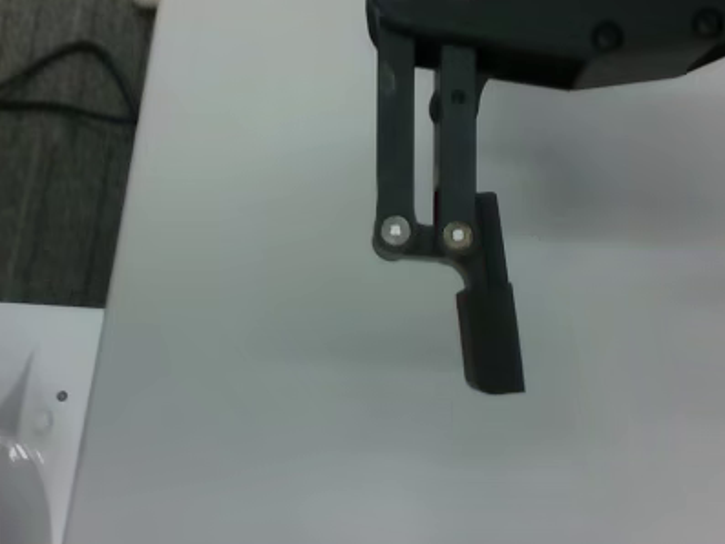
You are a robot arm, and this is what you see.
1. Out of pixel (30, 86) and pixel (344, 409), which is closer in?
pixel (344, 409)
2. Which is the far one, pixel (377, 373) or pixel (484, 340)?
pixel (377, 373)
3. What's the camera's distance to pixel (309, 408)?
26.4 centimetres
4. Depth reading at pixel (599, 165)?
27.6 centimetres
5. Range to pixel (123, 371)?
27.3 centimetres
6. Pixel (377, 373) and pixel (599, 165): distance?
7.6 centimetres
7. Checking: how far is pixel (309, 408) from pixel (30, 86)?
102.9 centimetres
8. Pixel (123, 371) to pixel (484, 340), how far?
12.6 centimetres
